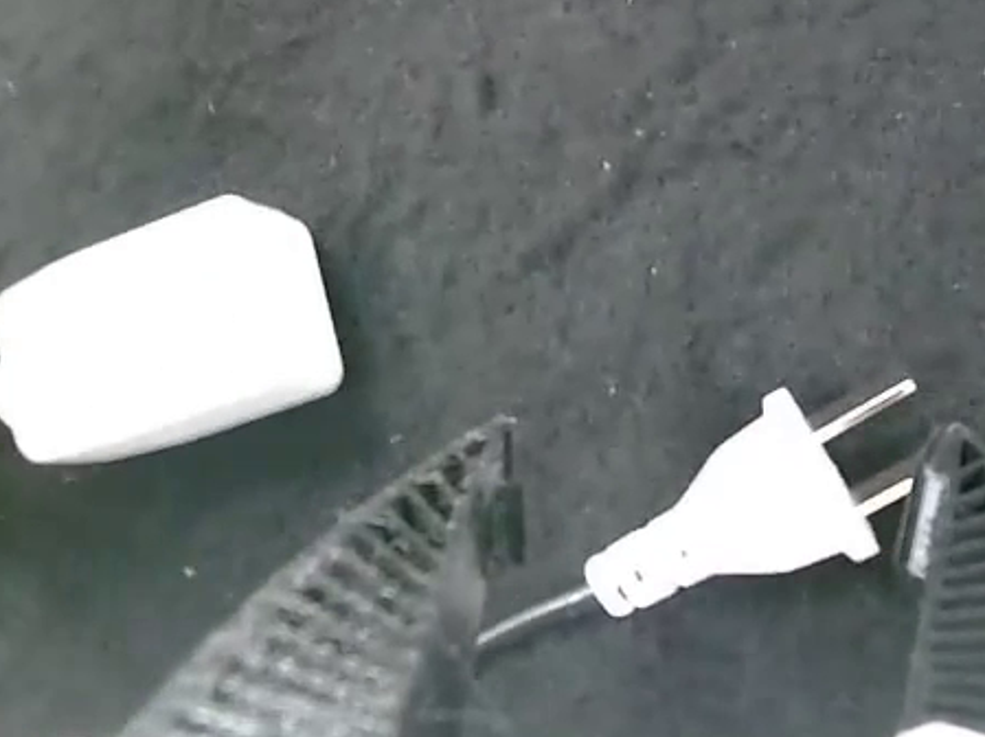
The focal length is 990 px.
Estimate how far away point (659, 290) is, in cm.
15.5
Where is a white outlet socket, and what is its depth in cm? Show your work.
Position in the image: (165, 332)
Opposite edges: (123, 233), (191, 439)
Size in the image = sqrt((191 - 123)^2 + (439 - 233)^2) = 217 px
Physical size ≈ 3.4 cm
Distance = focal length * physical size / size in the image = 990 * 3.4 / 217 = 15.5 cm
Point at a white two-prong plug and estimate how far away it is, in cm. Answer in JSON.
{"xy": [751, 490], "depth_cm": 13.8}
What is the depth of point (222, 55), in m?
0.176
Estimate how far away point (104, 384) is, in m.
0.154
